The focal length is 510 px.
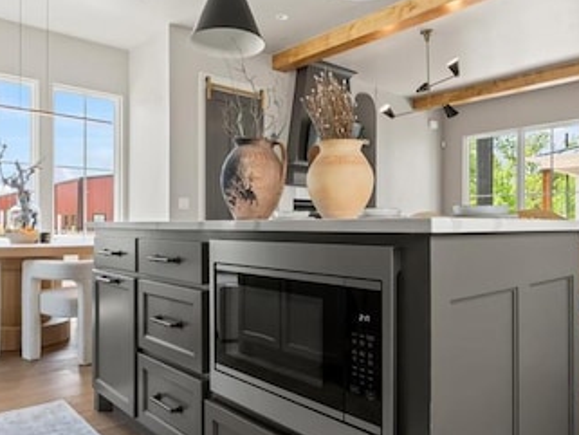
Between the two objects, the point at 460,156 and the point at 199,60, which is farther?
the point at 460,156

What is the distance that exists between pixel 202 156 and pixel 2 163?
2.04 meters

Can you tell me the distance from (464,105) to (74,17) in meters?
6.37

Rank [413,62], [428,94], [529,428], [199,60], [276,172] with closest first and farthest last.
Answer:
1. [529,428]
2. [276,172]
3. [199,60]
4. [413,62]
5. [428,94]

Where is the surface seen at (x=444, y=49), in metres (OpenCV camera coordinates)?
(1.89, -2.06, 6.22)

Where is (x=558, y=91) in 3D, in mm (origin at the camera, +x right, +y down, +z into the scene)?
(3974, -1880, 7596)

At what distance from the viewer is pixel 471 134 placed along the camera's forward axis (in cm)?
877

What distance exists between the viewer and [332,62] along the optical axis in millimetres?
6791

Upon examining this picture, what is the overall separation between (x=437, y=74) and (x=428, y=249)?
22.6 feet

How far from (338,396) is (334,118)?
82cm

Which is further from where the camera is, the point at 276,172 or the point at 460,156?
the point at 460,156

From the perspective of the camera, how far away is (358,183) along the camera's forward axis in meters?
1.58

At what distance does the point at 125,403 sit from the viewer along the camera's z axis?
2168 millimetres

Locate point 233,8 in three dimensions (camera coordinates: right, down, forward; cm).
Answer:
(-25, -92, 222)

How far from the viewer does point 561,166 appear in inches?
309

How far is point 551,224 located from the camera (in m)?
1.42

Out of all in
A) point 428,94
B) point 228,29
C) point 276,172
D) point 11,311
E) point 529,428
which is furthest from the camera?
point 428,94

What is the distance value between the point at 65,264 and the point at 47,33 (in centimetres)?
344

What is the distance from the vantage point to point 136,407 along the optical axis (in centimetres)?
210

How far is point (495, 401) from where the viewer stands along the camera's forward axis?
4.09 feet

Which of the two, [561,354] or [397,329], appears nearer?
[397,329]

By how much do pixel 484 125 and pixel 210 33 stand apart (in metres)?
7.27

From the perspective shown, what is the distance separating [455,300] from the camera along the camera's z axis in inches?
43.9
